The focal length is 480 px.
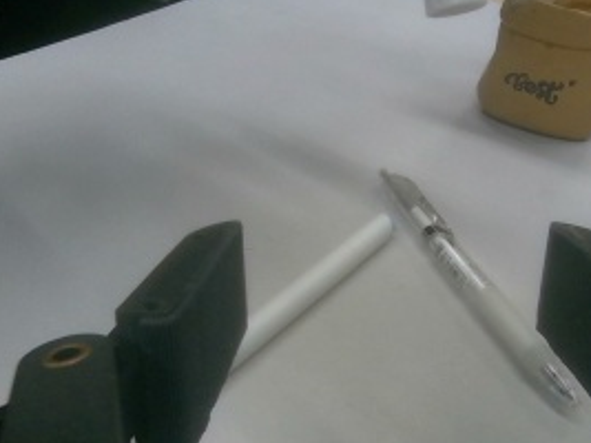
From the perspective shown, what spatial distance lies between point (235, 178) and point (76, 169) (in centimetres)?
9.9

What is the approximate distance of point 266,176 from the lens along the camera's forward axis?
0.28 metres

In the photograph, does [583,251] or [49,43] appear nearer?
[583,251]

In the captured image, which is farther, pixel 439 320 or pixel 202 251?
pixel 439 320

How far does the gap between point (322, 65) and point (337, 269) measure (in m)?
0.22

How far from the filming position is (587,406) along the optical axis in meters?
0.16

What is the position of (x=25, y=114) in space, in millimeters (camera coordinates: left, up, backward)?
(190, 76, -362)

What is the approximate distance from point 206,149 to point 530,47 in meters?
0.20

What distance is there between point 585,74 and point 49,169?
31.3cm

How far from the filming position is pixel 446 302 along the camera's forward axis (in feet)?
0.66

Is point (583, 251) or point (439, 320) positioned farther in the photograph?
point (439, 320)

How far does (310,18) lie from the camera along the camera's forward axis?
45.4 cm

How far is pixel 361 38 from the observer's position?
1.349 feet

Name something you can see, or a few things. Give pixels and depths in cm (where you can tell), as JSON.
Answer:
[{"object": "white marker", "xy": [317, 286], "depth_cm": 20.5}, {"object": "clear pen", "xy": [474, 280]}]

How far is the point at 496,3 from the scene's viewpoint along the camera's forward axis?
0.45 m

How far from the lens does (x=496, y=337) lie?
184mm

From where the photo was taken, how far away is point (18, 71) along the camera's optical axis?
1.360ft

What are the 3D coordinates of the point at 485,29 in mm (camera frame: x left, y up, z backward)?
(-167, 168, -403)
